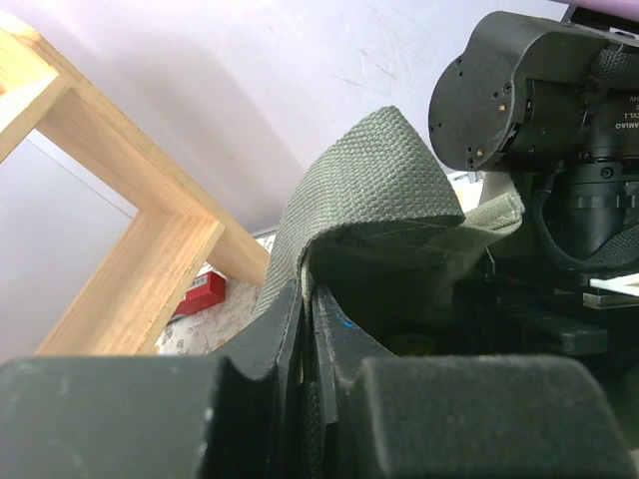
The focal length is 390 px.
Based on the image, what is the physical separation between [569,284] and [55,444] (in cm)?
23.4

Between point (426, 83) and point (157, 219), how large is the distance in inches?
16.47

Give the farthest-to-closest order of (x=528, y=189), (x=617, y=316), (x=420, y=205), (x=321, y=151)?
(x=321, y=151), (x=528, y=189), (x=617, y=316), (x=420, y=205)

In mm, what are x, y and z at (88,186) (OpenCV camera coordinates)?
(-433, -111, 754)

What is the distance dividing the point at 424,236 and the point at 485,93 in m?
0.080

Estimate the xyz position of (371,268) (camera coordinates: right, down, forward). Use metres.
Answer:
(0.025, 0.011, 0.164)

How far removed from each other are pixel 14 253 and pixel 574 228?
29.95 inches

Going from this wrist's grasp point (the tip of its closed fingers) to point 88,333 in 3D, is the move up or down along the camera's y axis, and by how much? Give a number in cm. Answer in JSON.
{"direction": "down", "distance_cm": 9.2}

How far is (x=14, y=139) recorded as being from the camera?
0.306 meters

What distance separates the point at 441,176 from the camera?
4.91 inches

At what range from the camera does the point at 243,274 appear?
2.157ft

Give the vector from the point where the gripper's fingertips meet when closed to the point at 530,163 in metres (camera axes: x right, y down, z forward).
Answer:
(0.109, -0.057, 0.042)

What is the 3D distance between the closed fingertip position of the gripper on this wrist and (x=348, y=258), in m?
0.020

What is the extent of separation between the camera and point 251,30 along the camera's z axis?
0.493 m

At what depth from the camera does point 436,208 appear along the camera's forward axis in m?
0.122

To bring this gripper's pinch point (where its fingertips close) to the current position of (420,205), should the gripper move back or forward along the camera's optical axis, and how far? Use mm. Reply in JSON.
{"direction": "back", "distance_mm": 29}

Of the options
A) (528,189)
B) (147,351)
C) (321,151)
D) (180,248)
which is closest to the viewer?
(528,189)

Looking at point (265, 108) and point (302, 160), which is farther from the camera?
point (302, 160)

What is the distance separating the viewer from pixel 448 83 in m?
0.196

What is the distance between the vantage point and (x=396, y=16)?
0.467m

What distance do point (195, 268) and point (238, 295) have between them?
25.3 cm

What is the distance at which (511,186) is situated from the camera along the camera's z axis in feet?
0.678

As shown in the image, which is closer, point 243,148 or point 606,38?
point 606,38

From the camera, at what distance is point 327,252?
0.140 m

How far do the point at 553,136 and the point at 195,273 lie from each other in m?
0.378

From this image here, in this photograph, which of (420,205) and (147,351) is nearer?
(420,205)

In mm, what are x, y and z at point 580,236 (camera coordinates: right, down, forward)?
(142, -4, 204)
